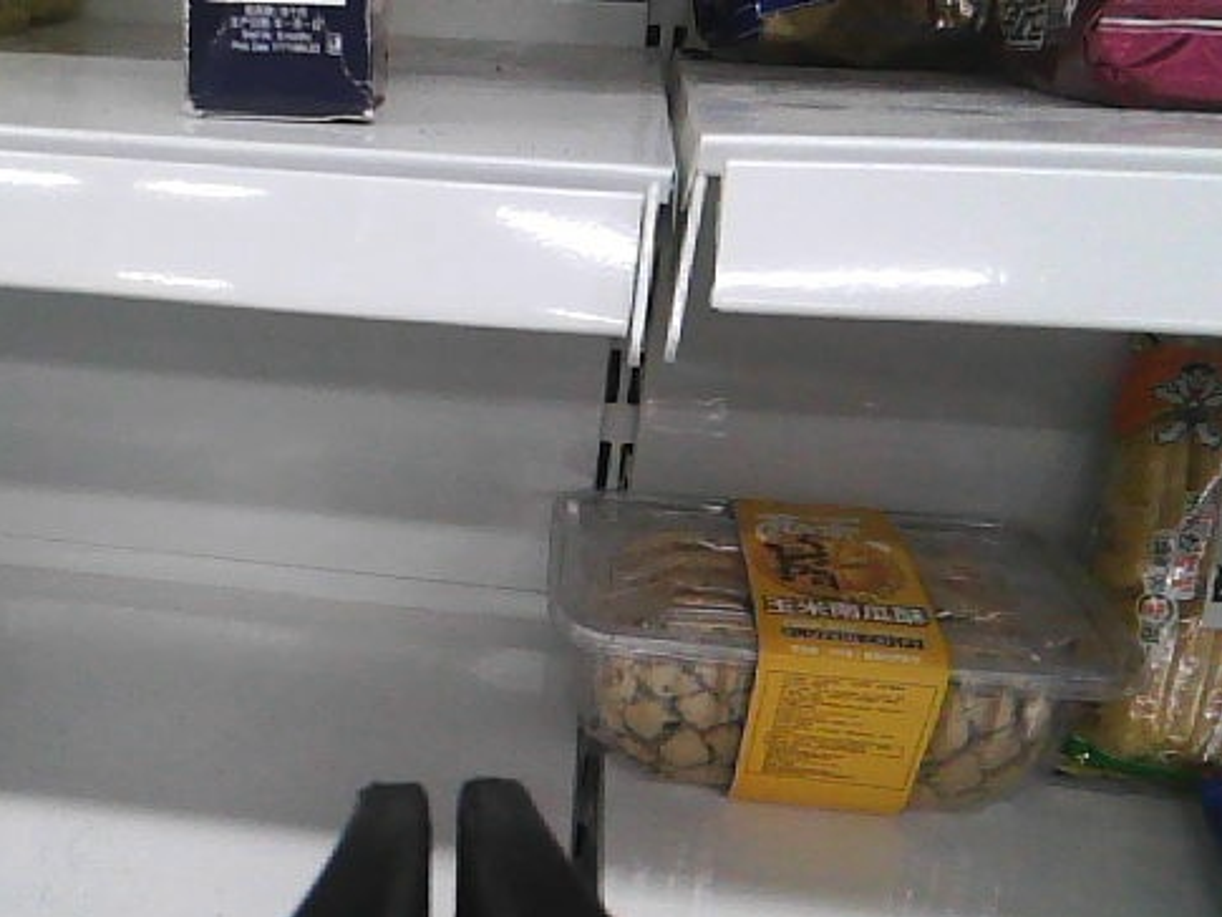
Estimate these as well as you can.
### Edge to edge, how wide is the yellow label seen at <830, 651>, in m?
That'd be about 0.073 metres.

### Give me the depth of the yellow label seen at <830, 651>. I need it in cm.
It's roughly 50.0 centimetres from the lens.

